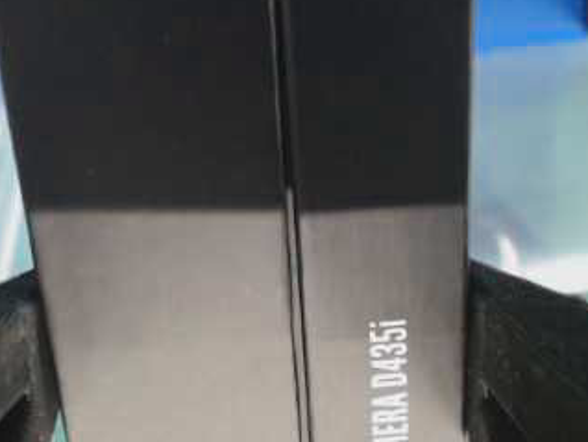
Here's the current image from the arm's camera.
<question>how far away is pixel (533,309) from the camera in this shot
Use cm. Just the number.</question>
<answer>13.9</answer>
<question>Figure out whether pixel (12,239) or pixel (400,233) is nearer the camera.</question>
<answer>pixel (400,233)</answer>
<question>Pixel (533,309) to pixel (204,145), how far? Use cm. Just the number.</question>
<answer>4.3</answer>
